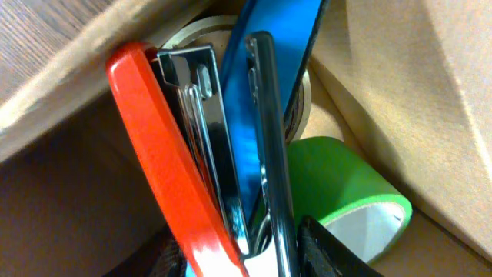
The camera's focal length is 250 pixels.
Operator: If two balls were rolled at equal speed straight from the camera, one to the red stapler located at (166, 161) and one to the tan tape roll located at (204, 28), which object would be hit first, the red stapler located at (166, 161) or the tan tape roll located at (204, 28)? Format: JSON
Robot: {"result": "the red stapler"}
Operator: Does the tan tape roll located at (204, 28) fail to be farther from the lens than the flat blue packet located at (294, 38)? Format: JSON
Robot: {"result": "no"}
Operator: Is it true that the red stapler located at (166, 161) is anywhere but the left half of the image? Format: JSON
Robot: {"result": "no"}
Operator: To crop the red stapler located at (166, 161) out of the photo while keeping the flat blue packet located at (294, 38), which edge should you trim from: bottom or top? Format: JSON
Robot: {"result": "bottom"}
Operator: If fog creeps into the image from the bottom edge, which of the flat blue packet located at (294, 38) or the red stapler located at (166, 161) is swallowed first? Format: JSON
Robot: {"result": "the red stapler"}
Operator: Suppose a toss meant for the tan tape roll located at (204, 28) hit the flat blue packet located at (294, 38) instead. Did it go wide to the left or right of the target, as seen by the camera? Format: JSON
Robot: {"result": "right"}
